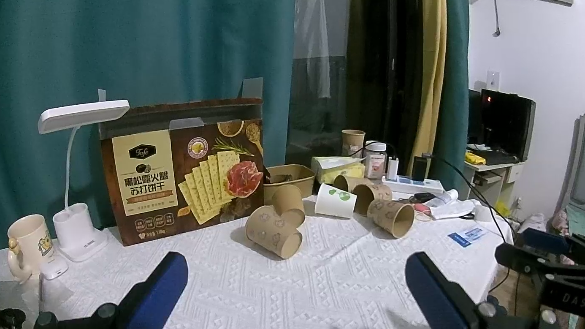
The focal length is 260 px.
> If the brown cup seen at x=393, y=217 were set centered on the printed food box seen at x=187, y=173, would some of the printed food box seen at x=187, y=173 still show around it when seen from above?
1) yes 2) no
1) yes
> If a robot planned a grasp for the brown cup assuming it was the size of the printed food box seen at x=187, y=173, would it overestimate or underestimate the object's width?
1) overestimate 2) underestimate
1) overestimate
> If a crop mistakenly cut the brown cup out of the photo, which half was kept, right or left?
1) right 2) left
2) left
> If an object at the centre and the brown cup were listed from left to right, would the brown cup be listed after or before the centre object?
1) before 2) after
2) after
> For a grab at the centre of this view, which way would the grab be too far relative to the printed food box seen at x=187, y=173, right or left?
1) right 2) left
1) right
